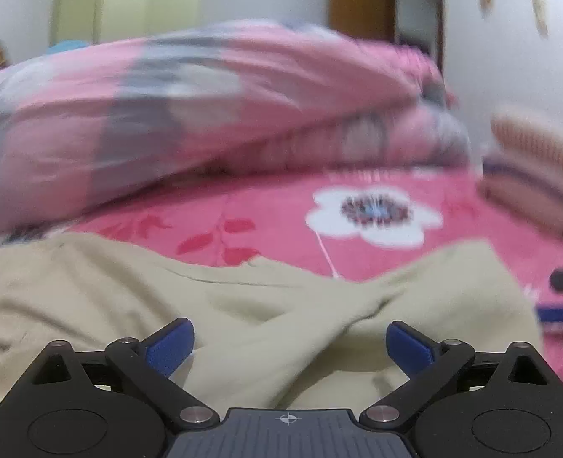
The spot at pixel (74,23) lies at a distance from the striped pillow located at (541,161) of about 2.48 metres.
The spot at pixel (499,50) lies at a distance from the pink flowered bedspread located at (372,241) of about 1.84 metres.
Depth comparison of the striped pillow located at (541,161) and the spot at pixel (499,50): the farther is the spot at pixel (499,50).
The range from the camera to the spot at pixel (74,23) is 1.42 metres.
Looking through the camera, the pink flowered bedspread located at (372,241) is about 0.41 metres away.
